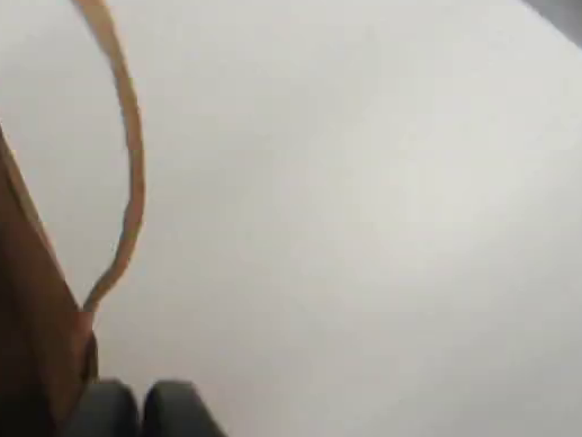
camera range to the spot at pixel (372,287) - 50 cm.
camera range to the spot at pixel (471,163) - 53 cm.
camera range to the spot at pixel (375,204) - 52 cm.
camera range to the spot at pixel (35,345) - 46 cm.
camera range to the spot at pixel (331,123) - 54 cm.
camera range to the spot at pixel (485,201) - 52 cm.
